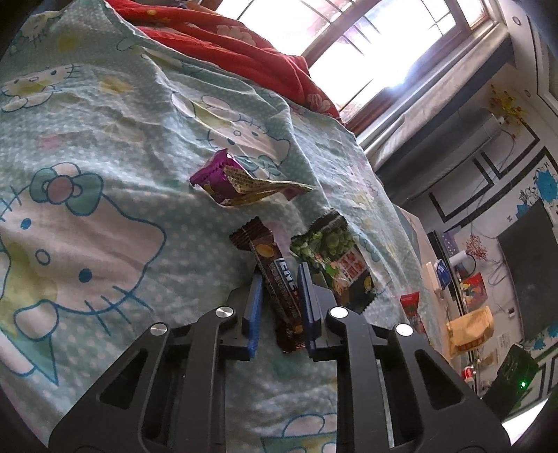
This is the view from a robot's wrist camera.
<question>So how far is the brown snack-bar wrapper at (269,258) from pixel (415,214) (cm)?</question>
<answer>263.3 cm</answer>
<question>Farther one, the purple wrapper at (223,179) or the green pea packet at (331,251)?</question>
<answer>The green pea packet</answer>
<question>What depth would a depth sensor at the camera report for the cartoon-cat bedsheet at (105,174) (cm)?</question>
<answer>8.6 cm</answer>
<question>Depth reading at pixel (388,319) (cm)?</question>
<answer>18.4 cm</answer>
